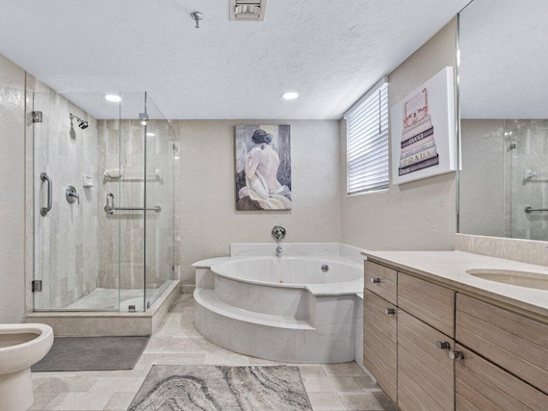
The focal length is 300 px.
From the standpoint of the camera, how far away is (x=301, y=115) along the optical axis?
141 inches

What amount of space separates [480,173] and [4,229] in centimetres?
320

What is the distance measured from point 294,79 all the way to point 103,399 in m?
2.64

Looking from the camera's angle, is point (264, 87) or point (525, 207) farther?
point (264, 87)

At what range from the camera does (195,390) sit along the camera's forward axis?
5.89 feet

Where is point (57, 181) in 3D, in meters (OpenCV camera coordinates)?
(-2.03, -0.23, 2.77)

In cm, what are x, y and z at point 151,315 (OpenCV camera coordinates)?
(-106, 95, 258)

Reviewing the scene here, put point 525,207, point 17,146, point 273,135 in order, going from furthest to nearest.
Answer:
point 273,135 > point 17,146 > point 525,207

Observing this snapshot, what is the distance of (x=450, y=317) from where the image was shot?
1043 millimetres

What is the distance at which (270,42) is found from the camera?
201cm

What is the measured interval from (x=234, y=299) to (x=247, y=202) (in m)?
1.40

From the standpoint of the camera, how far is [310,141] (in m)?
3.78

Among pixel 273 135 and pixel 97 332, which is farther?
pixel 273 135

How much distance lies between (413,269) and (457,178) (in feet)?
2.70

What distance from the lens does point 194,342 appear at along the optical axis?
2.45 meters

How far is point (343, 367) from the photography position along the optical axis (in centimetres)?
208

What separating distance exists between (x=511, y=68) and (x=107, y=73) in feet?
9.02

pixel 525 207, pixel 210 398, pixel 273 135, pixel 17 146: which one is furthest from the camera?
pixel 273 135

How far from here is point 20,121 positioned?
240cm

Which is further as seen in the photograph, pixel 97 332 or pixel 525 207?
pixel 97 332

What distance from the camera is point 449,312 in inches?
41.3

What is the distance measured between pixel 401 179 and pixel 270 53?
1353 millimetres

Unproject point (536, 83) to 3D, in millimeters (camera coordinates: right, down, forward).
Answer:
(1112, -518, 1280)
